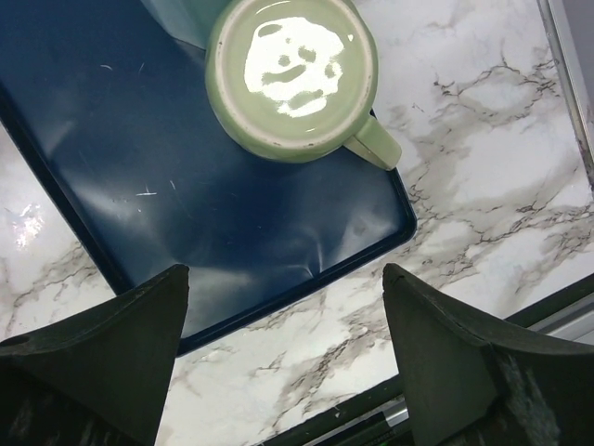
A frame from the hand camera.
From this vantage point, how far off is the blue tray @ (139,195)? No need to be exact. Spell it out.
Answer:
Twenty-five centimetres
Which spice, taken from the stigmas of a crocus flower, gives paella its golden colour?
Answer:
Saffron
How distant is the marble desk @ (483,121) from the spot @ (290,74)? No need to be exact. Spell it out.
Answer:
Eighteen centimetres
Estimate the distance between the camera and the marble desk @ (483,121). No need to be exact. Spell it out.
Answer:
Twenty-seven centimetres
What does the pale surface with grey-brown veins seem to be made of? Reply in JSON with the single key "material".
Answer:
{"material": "marble or a marble-effect material"}
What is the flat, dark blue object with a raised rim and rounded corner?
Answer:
It is a tray.
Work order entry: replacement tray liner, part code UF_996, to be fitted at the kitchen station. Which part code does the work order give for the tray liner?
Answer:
UF_996
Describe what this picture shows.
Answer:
A pale green, glossy piece of crockery with a handle sits on a dark blue tray on a marble-patterned surface, with two dark gripper fingers in the foreground.
